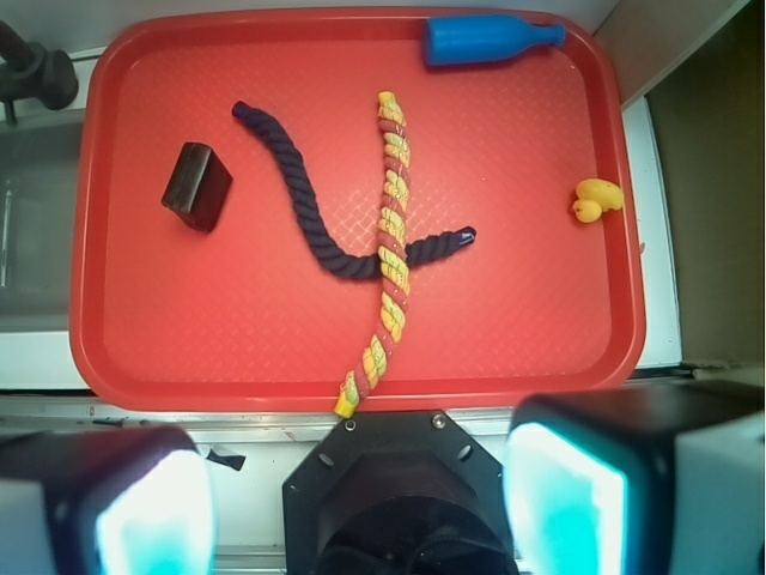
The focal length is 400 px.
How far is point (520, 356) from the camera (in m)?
0.288
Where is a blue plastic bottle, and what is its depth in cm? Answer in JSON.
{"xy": [485, 41], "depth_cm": 28.8}
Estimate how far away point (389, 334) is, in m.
0.256
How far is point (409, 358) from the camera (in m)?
0.284
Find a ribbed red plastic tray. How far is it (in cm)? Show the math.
Position in the image: (241, 349)
Endpoints: (77, 214), (633, 204)
Apparent size = √((633 − 77)² + (214 − 204)²) = 556 px
True size ≈ 41.2 cm
Depth = focal length × true size ÷ apparent size = 400 × 41.2 ÷ 556 = 29.6 cm
